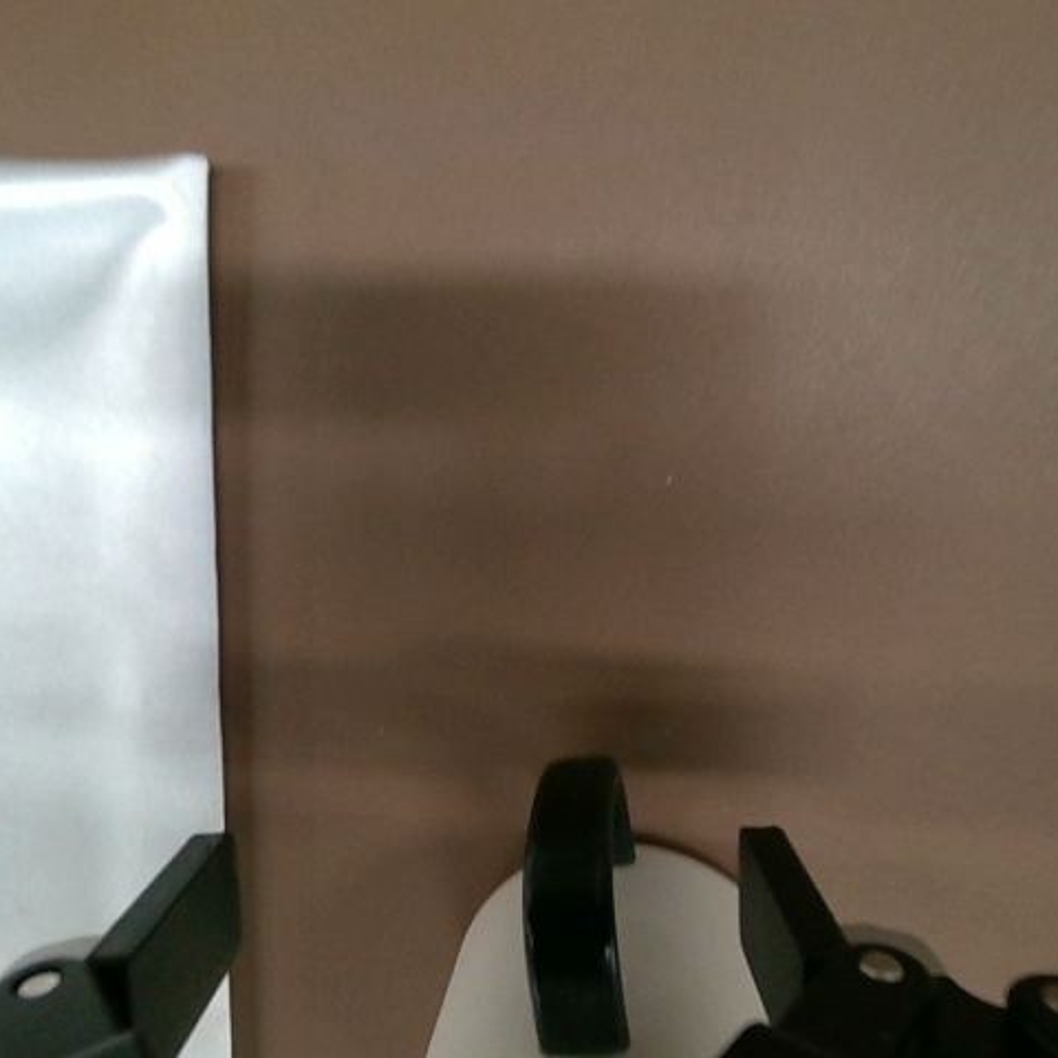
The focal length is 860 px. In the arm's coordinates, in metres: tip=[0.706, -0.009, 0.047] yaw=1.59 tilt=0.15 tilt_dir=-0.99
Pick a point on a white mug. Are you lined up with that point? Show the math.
White mug: at (574, 948)
Where the gripper would land: (533, 716)
Gap right in the image: about 0.018 m
Gap up in the image: about -0.009 m
Image right, in the arm's axes = (cos(yaw), sin(yaw)) = (cos(1.59), sin(1.59)) = (-0.019, 1.000)
Image up, in the arm's axes = (-sin(yaw), cos(yaw)) = (-1.000, -0.019)
Move = gap right * image right + gap up * image up = 0.018 * (-0.019, 1.000) + (-0.009) * (-1.000, -0.019) = (0.009, 0.018) m
Goal = tip + move = (0.706, -0.009) + (0.009, 0.018) = (0.715, 0.009) m
Distance to move = sqrt(0.009^2 + 0.018^2) = 0.02012 m
Lined up (within 0.02 m)? 0.02012 >= 0.02, so no
